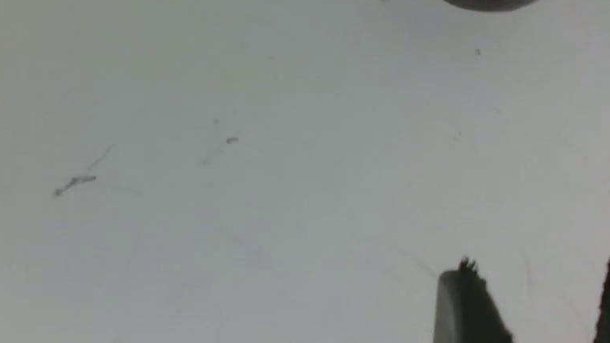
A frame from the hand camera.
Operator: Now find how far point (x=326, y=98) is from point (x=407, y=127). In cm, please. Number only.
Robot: 3.4
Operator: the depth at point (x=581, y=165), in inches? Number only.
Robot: 11.4
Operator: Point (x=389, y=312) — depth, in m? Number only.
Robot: 0.288
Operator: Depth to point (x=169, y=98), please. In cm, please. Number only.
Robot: 28.3
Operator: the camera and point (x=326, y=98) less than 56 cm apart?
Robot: yes
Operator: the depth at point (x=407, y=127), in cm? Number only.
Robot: 28.7
